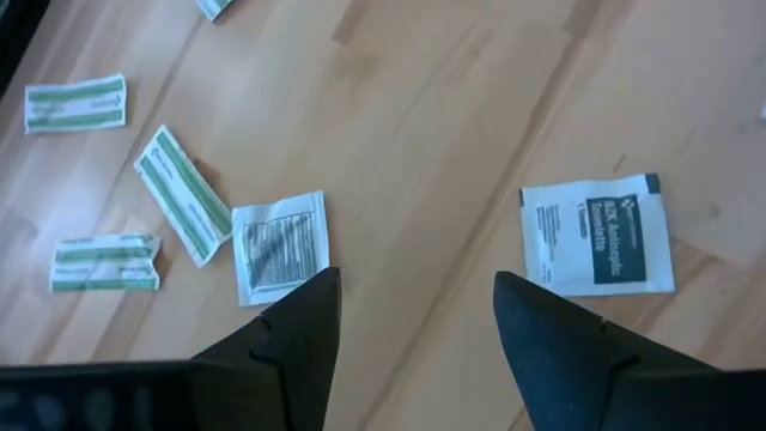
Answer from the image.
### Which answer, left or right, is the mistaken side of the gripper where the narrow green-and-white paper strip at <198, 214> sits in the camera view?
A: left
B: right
B: right

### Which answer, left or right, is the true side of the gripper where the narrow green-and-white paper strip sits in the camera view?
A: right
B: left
B: left

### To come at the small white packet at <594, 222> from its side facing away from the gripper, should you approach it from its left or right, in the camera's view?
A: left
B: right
B: right

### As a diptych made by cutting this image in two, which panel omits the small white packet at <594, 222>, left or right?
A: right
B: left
B: left

